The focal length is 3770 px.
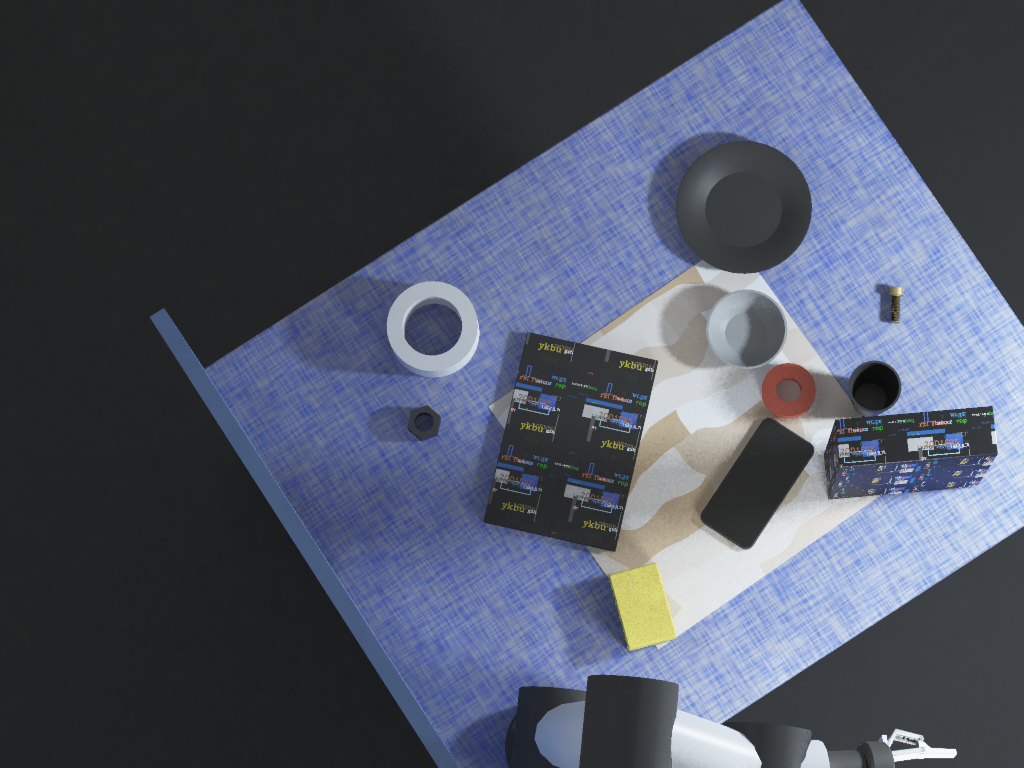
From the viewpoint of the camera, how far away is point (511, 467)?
15.644ft

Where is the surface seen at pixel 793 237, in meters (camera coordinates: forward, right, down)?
(4.801, 0.359, -0.187)

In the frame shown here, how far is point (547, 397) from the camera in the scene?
4782 mm

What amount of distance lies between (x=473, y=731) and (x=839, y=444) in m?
0.617

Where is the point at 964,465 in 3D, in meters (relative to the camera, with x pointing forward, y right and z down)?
(4.555, 0.547, 0.099)

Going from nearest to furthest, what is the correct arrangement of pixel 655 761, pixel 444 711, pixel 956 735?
1. pixel 655 761
2. pixel 444 711
3. pixel 956 735

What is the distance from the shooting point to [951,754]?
4.466 m

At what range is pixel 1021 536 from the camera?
17.899 feet

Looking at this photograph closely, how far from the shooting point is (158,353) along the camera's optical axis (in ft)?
18.183

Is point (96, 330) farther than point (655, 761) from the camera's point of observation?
Yes

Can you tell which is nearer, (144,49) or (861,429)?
(861,429)

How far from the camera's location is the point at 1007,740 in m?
5.407

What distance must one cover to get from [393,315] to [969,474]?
751 millimetres

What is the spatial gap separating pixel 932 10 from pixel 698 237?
37.31 inches

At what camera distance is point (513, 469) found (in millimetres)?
4768

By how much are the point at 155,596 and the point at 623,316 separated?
1024 mm

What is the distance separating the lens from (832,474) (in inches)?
182.31

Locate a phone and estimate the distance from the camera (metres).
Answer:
(757,483), 4.757 metres
